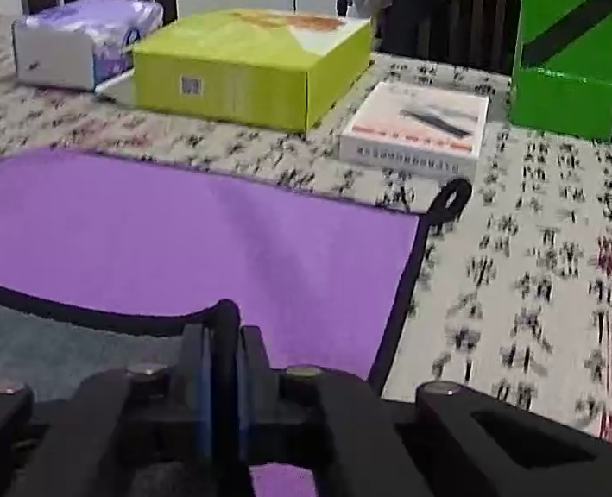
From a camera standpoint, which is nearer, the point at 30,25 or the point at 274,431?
the point at 274,431

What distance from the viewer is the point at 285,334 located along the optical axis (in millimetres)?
271

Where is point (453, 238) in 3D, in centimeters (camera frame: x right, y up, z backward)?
(8.3, 0.5, -35.6)

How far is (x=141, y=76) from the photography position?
496mm

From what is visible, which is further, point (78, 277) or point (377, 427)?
point (78, 277)

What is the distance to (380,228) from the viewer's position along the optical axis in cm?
35.2

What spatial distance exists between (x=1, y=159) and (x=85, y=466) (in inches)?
15.55

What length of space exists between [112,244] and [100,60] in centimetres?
27.7

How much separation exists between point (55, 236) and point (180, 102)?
20.7 centimetres

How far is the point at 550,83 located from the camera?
19.60 inches

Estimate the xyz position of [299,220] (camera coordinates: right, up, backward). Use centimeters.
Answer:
(-0.4, 1.5, -35.4)

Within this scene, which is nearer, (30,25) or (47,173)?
(47,173)

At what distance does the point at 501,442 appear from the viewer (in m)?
0.082

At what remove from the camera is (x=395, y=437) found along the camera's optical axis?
3.08 inches

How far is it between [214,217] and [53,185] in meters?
0.111

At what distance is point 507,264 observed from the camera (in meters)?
0.335

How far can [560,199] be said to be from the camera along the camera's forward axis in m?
0.406

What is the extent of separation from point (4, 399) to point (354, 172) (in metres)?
0.356

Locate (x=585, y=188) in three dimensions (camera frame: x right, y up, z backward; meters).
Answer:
(0.198, 0.038, -0.421)

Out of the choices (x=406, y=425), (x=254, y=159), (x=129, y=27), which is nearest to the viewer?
(x=406, y=425)

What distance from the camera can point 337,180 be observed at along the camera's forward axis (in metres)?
0.411

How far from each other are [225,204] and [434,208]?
122mm

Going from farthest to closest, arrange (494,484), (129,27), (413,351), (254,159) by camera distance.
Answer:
(129,27), (254,159), (413,351), (494,484)
